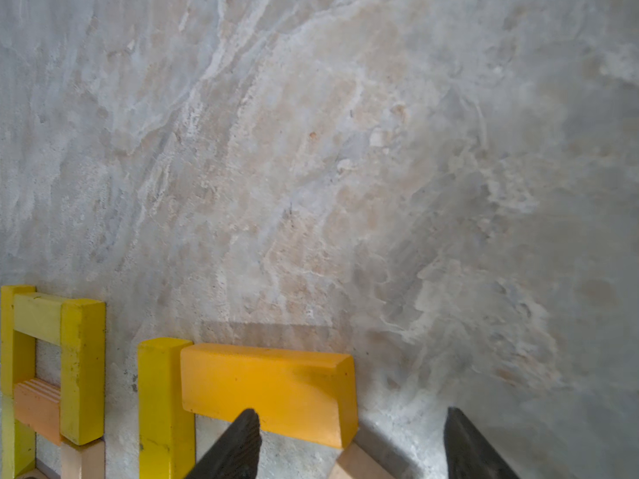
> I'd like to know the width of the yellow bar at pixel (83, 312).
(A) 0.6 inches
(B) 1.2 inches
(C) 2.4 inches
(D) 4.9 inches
B
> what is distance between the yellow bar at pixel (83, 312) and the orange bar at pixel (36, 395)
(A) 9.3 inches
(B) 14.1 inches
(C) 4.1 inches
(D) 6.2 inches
C
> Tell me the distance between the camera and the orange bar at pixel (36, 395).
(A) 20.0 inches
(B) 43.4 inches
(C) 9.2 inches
C
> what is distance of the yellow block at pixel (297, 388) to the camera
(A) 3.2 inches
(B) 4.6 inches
B
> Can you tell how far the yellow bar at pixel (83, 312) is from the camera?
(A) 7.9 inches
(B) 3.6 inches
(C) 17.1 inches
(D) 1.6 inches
A
